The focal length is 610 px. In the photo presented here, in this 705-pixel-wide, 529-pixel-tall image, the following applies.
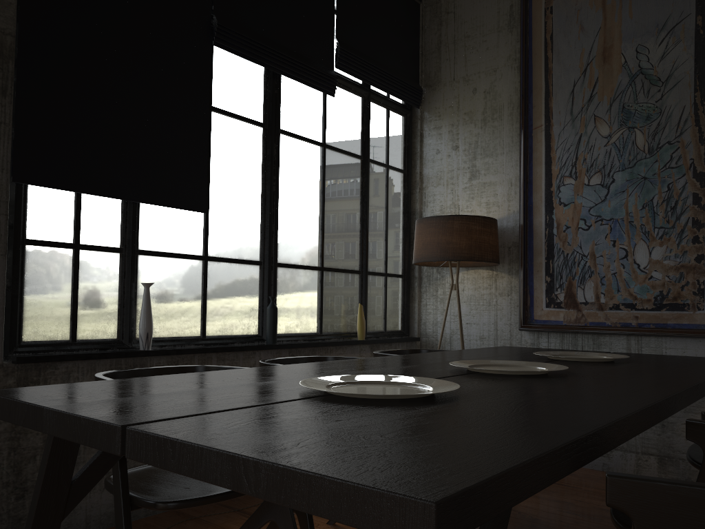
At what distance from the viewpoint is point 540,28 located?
534cm

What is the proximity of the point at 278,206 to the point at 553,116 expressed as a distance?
250cm

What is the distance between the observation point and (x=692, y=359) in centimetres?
368

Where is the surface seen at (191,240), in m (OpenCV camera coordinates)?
(-1.07, -0.29, 4.07)

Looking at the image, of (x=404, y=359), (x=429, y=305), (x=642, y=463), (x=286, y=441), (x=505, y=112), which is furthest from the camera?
(x=429, y=305)

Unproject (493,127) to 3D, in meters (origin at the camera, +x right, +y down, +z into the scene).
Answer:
(1.30, -1.45, 5.64)

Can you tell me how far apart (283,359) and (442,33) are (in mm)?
4110

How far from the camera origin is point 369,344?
213 inches

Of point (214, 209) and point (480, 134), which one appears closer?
point (214, 209)

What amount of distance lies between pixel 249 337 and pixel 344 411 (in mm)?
2924

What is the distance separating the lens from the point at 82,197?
3485 mm

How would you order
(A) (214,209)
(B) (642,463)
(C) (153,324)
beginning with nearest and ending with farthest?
(C) (153,324) < (A) (214,209) < (B) (642,463)

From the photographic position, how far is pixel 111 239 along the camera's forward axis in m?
3.62

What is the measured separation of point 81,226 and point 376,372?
1.99 m

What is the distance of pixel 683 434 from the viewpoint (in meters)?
4.56

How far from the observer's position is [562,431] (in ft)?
4.53

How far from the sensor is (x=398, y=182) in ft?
19.6

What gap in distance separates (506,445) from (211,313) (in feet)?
10.6

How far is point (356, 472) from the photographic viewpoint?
3.29 feet

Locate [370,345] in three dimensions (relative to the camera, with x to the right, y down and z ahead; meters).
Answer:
(0.16, 0.54, 5.42)

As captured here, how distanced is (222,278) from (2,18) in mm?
1955

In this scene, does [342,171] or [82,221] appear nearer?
[82,221]

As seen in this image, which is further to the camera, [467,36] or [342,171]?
[467,36]
